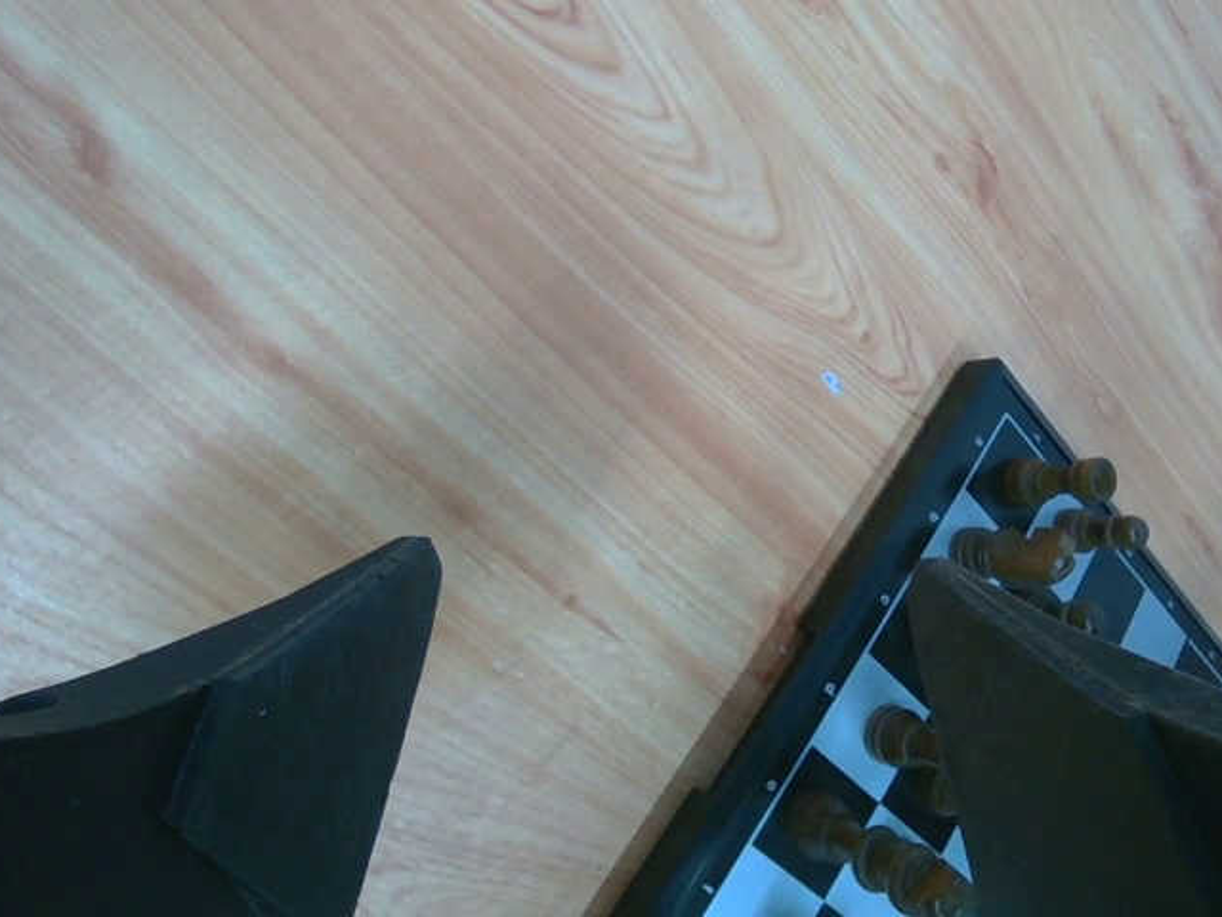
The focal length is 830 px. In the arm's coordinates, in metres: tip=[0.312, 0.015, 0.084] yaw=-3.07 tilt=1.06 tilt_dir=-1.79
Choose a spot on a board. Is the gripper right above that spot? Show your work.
Board: pixel (724, 868)
Where the gripper would land: (540, 564)
Offset right in the picture ≈ 0.050 m
Offset up in the picture ≈ -0.080 m
Picture right, in the arm's axes = (cos(yaw), sin(yaw)) = (cos(-3.07), sin(-3.07)) = (-0.997, -0.072)
Picture up, in the arm's axes = (-sin(yaw), cos(yaw)) = (0.072, -0.997)
Move = offset right · picture right + offset up · picture up = 0.050 · (-0.997, -0.072) + (-0.080) · (0.072, -0.997) = (-0.056, 0.076) m
Target = tip + move = (0.312, 0.015) + (-0.056, 0.076) = (0.256, 0.091) m
Length of the move = √((-0.056)² + 0.076²) = 0.094 m
Lined up (within 0.02 m)? 0.094 ≥ 0.02, so no
